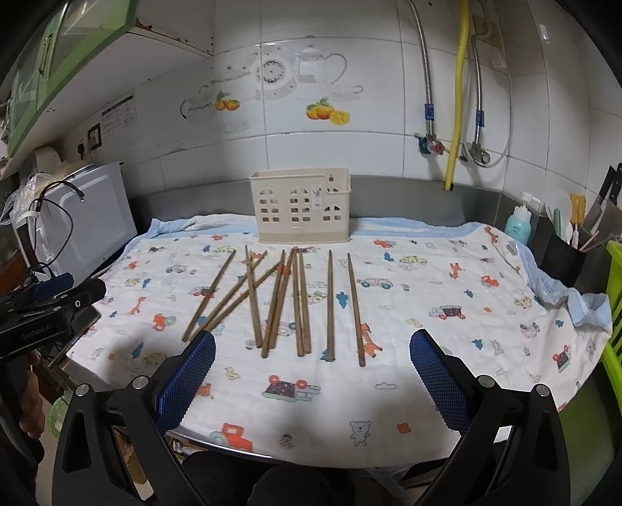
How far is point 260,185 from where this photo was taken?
432mm

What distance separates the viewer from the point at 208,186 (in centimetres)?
55.4

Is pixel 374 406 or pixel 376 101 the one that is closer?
pixel 374 406

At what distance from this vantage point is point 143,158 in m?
0.537

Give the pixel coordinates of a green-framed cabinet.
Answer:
[58,51]

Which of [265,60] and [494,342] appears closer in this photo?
[494,342]

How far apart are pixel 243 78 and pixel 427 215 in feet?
1.869

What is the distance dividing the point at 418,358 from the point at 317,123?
21.01 inches

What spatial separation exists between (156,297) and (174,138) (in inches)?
17.40

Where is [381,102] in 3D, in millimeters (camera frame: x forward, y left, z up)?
(438, -162, 371)

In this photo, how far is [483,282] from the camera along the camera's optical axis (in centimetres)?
34.4

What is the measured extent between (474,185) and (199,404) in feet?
2.382

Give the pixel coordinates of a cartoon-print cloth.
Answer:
[428, 288]

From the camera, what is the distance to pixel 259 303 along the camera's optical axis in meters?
0.341

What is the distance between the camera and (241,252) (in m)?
0.470

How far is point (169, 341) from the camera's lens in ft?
0.903

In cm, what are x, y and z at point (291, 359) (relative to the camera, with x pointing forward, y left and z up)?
(25.7, 2.1, -10.7)

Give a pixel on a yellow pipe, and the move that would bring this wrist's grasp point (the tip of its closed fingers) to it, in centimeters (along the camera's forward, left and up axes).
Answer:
(459, 93), offset (22.3, -33.1, 41.7)

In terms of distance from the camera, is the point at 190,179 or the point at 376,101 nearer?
the point at 376,101

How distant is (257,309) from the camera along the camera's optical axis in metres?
0.327
